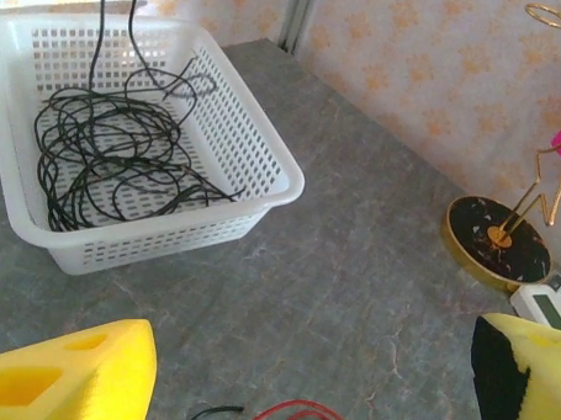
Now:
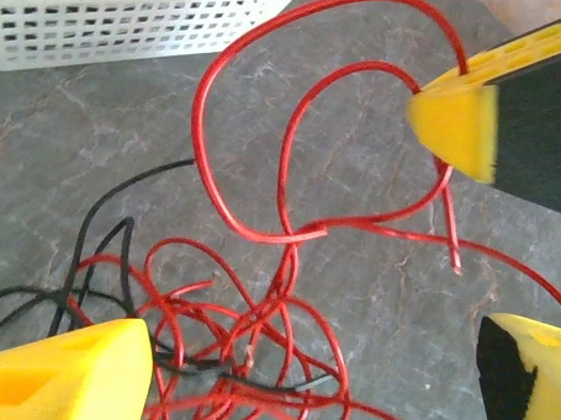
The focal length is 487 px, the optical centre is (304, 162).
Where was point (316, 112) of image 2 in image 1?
[300, 279]
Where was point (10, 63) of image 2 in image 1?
[84, 270]
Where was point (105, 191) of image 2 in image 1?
hidden
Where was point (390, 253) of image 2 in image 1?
[360, 390]
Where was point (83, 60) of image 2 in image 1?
[131, 261]
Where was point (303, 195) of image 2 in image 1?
[291, 348]
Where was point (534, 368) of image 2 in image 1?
on the gripper
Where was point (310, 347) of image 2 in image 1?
out of view
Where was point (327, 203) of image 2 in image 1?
[309, 353]
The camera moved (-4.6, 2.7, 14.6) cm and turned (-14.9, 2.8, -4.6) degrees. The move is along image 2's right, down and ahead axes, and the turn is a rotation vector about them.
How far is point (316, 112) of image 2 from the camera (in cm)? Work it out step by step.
In image 1: (300, 279)
Lens distortion: small
Without the rotation = (300, 279) rotated by (14.9, -2.8, 4.6) degrees = (272, 149)
Parallax in x = 272 - 316 = -44 px
Pixels from centre = 272 - 304 = -32 px
Depth = (focal length * move right - pixels from centre * move ahead) / parallax = (487 * (-4.6) - (-32) * 14.6) / (-44) = (-2240.2 - (-467.2)) / (-44) = -1773 / (-44) = 40.3 cm
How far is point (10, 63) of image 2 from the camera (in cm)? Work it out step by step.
In image 1: (84, 270)
Lens distortion: small
Without the rotation = (84, 270) rotated by (14.9, -2.8, 4.6) degrees = (56, 124)
Parallax in y = 124 - 63 = 61 px
Pixels from centre = 124 - 162 = -38 px
Depth = (focal length * move down - pixels from centre * move ahead) / parallax = (487 * 2.7 - (-38) * 14.6) / 61 = (1314.9 - (-554.8)) / 61 = 1869.7 / 61 = 30.7 cm
